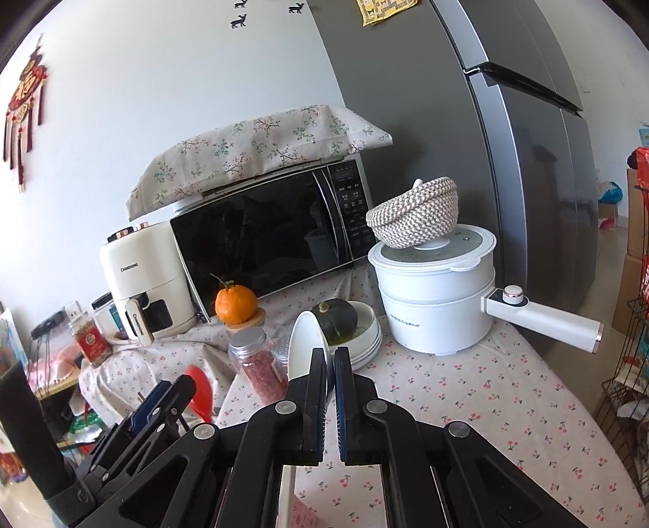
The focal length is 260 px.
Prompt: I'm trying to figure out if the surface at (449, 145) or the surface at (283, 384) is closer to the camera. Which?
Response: The surface at (283, 384)

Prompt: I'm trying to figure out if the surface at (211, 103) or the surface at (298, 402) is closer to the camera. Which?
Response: The surface at (298, 402)

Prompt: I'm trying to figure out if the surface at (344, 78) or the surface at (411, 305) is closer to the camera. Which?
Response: The surface at (411, 305)

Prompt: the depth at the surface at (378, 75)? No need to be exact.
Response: About 62 cm

